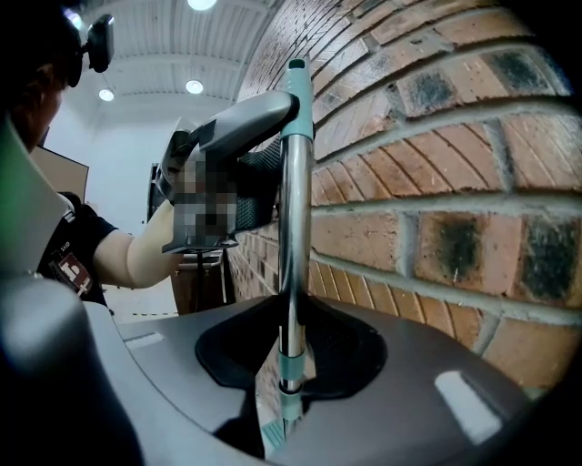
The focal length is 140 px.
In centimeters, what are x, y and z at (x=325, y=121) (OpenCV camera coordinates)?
(4.1, -14.2, 15.0)

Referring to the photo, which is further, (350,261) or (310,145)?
(350,261)

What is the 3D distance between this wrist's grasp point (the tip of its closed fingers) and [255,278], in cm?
37.9

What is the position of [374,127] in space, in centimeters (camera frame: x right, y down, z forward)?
(7.3, -9.3, 9.7)

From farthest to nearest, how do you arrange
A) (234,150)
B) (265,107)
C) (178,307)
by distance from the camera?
(178,307) > (234,150) > (265,107)

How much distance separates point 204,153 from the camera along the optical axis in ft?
0.296

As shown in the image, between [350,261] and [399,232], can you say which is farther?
[350,261]

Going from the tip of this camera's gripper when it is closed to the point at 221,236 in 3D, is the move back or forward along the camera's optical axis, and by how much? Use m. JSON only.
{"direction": "forward", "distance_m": 0.027}

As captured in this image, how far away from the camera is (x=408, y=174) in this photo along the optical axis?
8.0 cm

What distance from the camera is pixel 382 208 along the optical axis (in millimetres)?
100

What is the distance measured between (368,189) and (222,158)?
0.420ft

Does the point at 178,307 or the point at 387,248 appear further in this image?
the point at 178,307

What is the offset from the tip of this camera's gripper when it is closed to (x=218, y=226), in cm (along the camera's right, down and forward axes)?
(-6.7, -5.7, 2.0)

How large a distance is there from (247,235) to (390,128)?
51.6 cm

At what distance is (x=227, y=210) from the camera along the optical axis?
0.130m

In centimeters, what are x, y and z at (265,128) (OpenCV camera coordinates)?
(-1.9, -6.9, 8.1)

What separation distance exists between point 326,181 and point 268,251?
22.4 centimetres

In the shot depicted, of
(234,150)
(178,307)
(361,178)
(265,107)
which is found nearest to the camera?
(265,107)

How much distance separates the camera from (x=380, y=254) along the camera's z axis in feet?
0.335

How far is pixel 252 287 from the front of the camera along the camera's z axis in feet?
1.598

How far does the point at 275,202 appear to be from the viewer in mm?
141

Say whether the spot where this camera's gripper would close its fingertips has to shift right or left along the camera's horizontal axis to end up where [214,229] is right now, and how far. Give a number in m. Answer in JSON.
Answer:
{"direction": "left", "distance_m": 0.071}

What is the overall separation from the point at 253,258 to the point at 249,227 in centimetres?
33.9

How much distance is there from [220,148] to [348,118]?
13.3 centimetres

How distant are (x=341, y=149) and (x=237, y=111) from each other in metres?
0.109

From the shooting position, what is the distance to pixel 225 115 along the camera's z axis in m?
0.078

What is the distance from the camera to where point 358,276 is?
0.394 feet
